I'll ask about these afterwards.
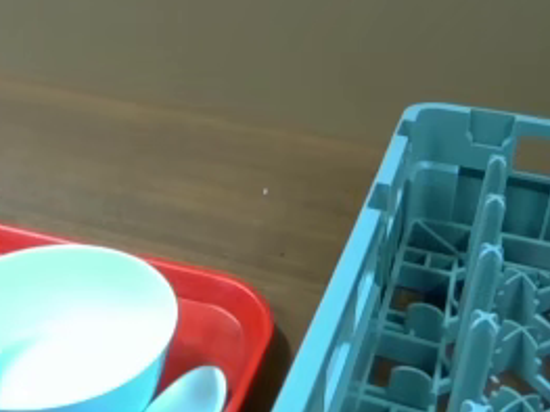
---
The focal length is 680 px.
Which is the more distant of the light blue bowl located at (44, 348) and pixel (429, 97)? Pixel (429, 97)
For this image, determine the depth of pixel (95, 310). Roughly 37.1cm
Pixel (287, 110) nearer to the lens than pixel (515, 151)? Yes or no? No
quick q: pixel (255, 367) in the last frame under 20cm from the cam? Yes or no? No
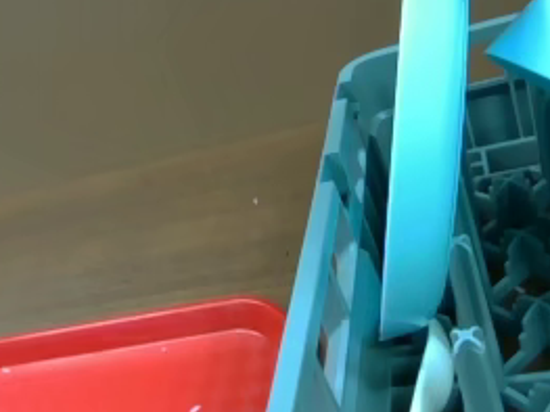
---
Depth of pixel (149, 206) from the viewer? Roughly 60.6cm
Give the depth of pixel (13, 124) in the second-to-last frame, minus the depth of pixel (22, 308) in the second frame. 11.3cm
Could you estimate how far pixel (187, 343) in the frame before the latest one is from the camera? Roughly 38.2cm
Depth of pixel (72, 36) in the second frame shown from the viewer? Roughly 63.7cm
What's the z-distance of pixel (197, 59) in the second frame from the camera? Roughly 62.8cm
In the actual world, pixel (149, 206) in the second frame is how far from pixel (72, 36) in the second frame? Roughly 18.4cm
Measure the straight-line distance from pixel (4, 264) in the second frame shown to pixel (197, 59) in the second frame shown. Roughly 25.4cm
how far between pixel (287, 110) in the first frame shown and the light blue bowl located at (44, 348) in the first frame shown Roughly 35.7cm
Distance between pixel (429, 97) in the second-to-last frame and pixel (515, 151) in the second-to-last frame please Roughly 16.2cm
